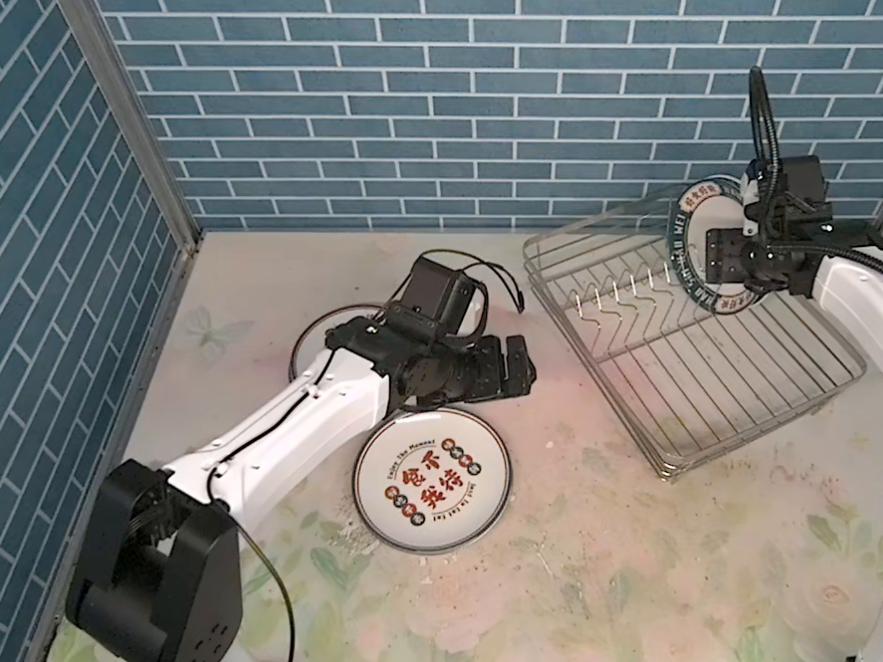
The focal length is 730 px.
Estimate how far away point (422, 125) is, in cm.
110.4
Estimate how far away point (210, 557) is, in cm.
42.9
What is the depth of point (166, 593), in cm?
44.0
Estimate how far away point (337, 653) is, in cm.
81.5
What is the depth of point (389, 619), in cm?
84.3
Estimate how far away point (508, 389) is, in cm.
77.4
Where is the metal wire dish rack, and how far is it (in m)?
(689, 378), 1.032 m
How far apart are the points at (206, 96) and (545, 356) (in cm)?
62.2
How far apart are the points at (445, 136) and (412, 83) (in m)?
0.103
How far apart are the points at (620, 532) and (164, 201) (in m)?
0.878
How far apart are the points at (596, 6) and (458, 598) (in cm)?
76.1
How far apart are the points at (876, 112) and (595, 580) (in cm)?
79.2
